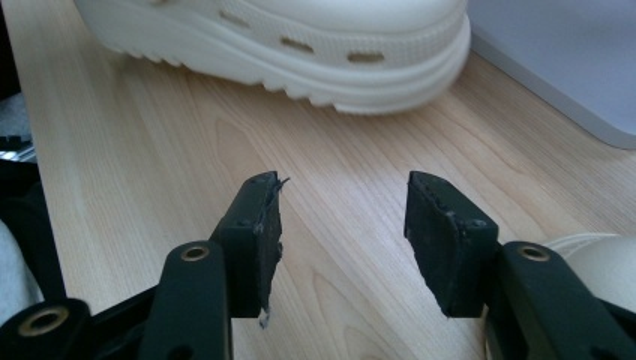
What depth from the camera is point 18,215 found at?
22.3cm

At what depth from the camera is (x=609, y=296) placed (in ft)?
0.32

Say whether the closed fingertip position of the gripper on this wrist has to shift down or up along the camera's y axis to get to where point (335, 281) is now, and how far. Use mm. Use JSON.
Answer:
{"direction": "down", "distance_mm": 45}

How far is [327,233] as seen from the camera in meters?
0.18

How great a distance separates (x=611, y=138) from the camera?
181mm

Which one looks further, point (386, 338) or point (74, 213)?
point (74, 213)

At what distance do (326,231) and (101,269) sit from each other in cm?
13.6

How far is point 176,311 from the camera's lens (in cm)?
5.6

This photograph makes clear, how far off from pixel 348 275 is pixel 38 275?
19.4cm

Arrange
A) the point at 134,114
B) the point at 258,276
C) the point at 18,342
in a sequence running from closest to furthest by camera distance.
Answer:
the point at 18,342
the point at 258,276
the point at 134,114

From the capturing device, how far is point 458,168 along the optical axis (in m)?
0.19

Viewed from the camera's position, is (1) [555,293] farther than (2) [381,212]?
No

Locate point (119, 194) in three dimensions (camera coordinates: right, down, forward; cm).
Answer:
(-13.1, 0.9, 21.4)

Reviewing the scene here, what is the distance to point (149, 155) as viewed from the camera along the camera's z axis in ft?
0.74

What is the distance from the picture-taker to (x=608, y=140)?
0.18m

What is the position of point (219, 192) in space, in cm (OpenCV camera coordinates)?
(-6.1, 0.8, 20.4)

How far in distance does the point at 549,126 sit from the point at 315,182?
14.5 cm

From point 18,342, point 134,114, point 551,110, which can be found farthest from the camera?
point 134,114

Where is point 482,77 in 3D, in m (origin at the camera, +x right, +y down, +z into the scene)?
(0.111, -0.069, 0.216)

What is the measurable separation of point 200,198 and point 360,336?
124 millimetres

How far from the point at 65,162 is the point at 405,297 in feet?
0.81

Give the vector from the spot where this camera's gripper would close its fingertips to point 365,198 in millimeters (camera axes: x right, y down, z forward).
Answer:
(19, 2, 77)

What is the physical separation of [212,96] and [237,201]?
17.9cm

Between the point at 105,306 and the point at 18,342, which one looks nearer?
the point at 18,342

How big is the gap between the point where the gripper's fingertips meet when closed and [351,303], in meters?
0.08

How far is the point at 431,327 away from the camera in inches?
6.14

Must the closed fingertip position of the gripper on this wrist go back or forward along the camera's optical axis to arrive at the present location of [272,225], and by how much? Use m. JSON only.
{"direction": "back", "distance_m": 0.026}
